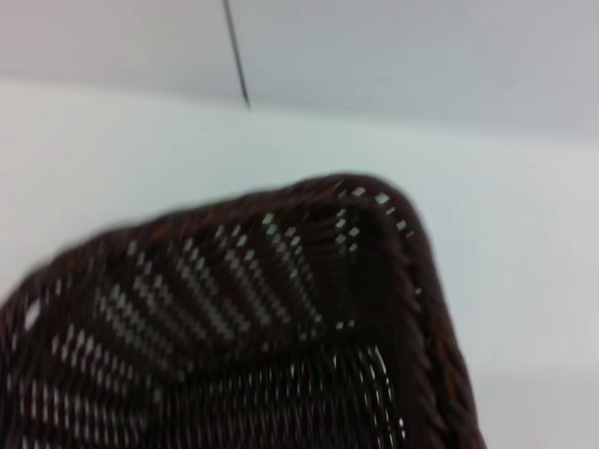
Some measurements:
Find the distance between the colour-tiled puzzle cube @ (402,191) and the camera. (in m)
I don't see a colour-tiled puzzle cube.
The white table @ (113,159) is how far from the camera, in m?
0.429 meters
